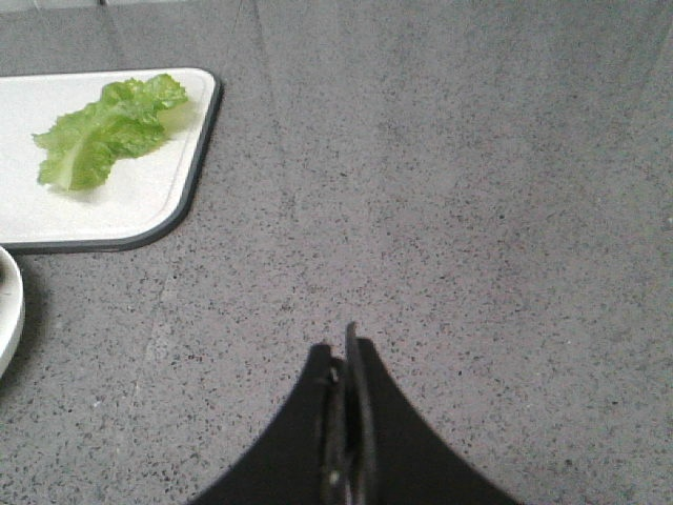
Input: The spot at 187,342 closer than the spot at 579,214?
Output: yep
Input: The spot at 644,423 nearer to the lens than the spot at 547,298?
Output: yep
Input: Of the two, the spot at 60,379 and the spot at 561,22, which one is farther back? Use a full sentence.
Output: Between the spot at 60,379 and the spot at 561,22, the more distant from the lens is the spot at 561,22.
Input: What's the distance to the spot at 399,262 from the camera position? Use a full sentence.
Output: From where the picture was taken, the spot at 399,262 is about 35.2 centimeters away.
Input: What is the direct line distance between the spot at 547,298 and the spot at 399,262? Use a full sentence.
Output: The distance from the spot at 547,298 to the spot at 399,262 is 9.5 centimeters.
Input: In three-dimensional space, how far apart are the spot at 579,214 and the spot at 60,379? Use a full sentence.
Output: The actual distance between the spot at 579,214 and the spot at 60,379 is close to 35.7 centimeters.
